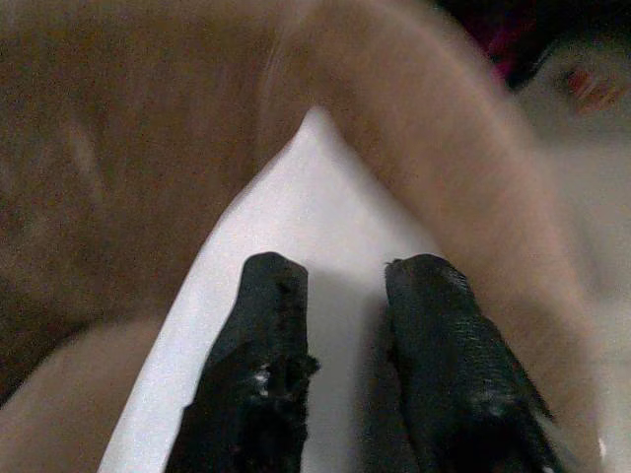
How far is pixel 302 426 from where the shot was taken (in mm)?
62

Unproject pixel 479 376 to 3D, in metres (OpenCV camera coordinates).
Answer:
(0.025, 0.022, 0.059)

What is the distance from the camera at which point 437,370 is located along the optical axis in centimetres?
6.2

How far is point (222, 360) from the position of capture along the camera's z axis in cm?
6.5

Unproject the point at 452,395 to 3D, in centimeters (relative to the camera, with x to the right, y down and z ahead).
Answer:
(2.1, 2.4, 5.9)

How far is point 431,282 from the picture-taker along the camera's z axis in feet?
0.256

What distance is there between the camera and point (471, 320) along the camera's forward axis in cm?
6.8

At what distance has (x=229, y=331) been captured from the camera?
2.71 inches

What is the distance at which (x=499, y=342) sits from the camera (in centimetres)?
6.5

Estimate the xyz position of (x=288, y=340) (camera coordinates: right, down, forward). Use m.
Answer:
(-0.004, 0.018, 0.066)

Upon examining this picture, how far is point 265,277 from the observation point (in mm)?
80

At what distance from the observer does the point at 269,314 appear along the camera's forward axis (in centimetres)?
7.0
